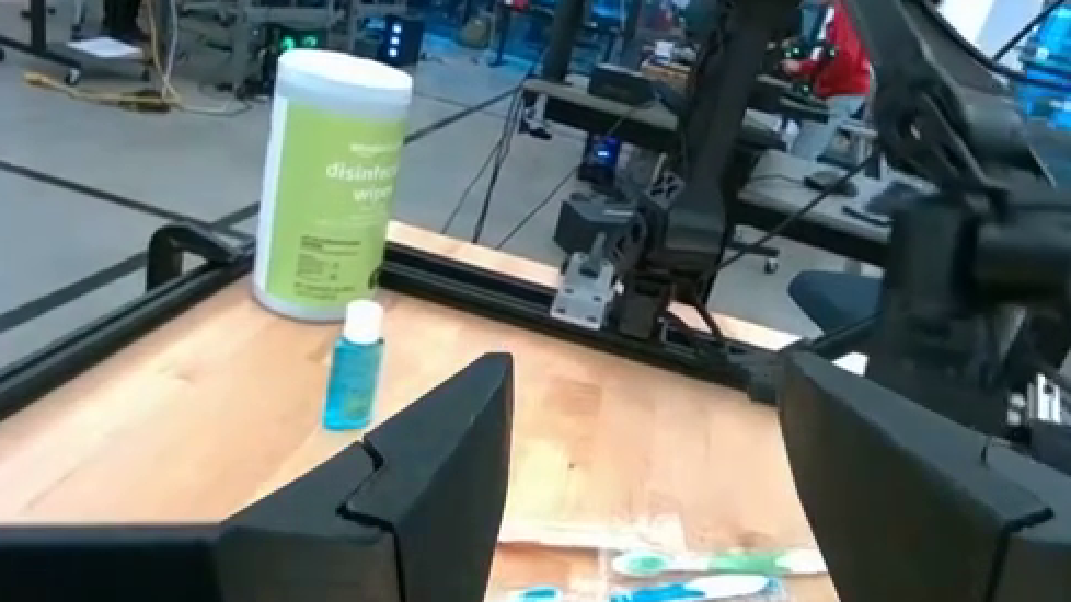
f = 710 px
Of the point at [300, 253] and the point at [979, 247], the point at [300, 253] is lower.
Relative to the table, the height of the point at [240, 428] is 0.0 centimetres.
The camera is 32.7 centimetres above the table.
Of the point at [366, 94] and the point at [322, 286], the point at [366, 94] is higher.
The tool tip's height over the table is 27.2 centimetres.
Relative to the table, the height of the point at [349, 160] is 14.3 centimetres.
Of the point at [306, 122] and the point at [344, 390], the point at [344, 390] is lower.
